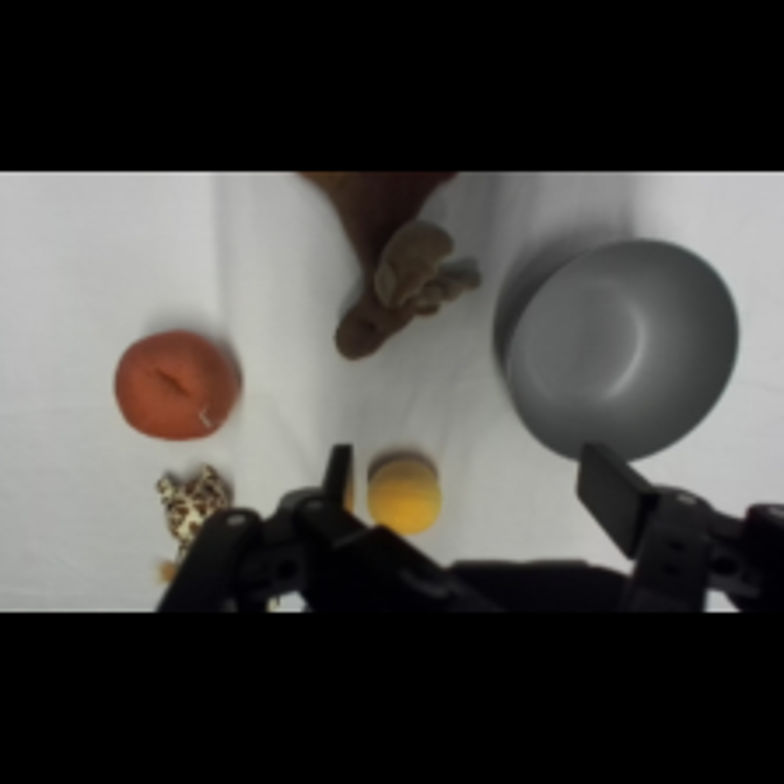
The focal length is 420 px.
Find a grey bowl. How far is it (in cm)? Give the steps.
Location: (628, 348)
Opposite edges: (550, 279), (696, 425)
Apparent span = √((696 − 550)² + (425 − 279)²) = 206 px
Real span ≈ 17.0 cm
Depth = focal length × real span / apparent span = 420 × 17.0 / 206 = 34.7 cm
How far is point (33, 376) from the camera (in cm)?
38.7
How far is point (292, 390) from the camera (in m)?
0.394
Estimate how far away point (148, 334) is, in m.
0.377
